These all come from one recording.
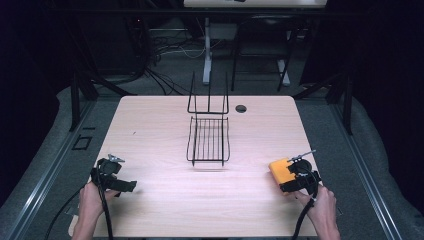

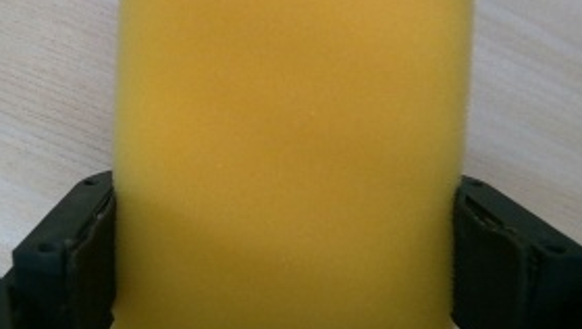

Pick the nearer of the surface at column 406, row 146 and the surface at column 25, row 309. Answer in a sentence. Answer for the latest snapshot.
When the surface at column 406, row 146 and the surface at column 25, row 309 are compared by distance to the camera, the closer is the surface at column 25, row 309.
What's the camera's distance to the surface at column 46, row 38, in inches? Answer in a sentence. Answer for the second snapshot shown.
The estimated depth of the surface at column 46, row 38 from the camera is 5.2 inches.
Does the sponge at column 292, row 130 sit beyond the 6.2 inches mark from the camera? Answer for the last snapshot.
no
